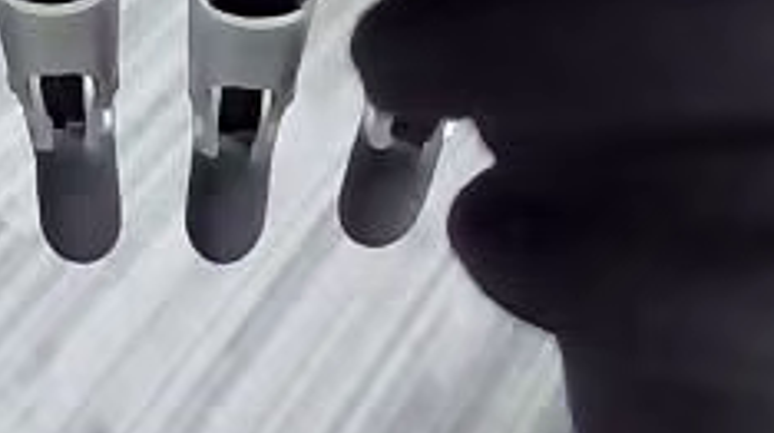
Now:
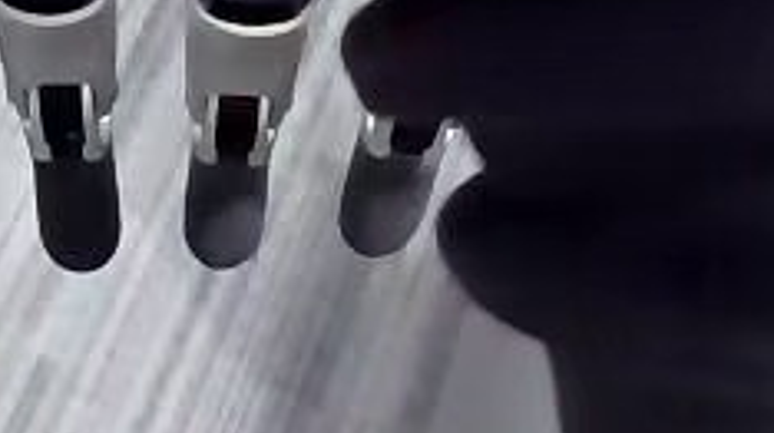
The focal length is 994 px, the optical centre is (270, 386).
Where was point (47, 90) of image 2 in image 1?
on the gripper
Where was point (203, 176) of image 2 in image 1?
on the gripper
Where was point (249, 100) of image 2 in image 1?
on the gripper
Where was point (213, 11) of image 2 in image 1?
on the gripper
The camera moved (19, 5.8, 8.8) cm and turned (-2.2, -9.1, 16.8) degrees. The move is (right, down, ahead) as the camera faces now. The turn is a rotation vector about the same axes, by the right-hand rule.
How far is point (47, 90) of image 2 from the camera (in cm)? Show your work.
Match in image 1: it moves with the camera, so can't triangulate
Depth: about 14.7 cm
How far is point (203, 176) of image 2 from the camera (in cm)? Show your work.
Match in image 1: it moves with the camera, so can't triangulate
Depth: about 16.1 cm
